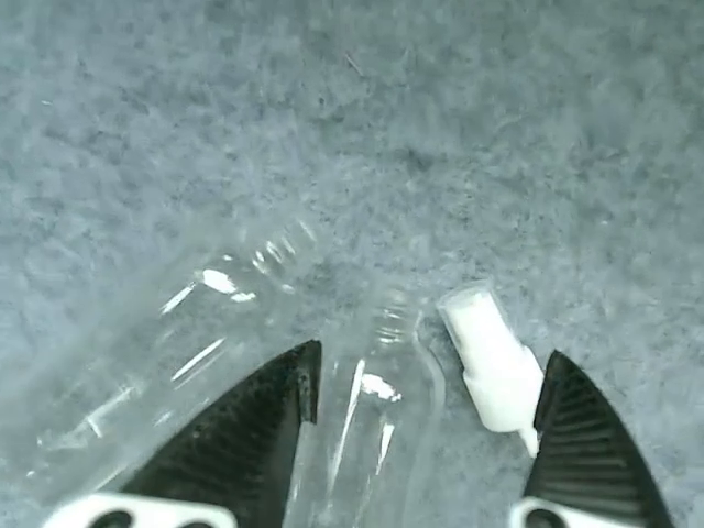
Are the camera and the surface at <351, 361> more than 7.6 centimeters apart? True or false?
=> true
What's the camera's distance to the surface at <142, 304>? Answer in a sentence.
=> From where the picture was taken, the surface at <142, 304> is about 16.7 centimeters away.
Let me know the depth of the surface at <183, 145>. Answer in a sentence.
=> From the viewpoint of this photo, the surface at <183, 145> is 15.8 centimeters away.
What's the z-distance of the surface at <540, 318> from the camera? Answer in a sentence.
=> Judging by eye, the surface at <540, 318> is 15.8 centimeters from the camera.
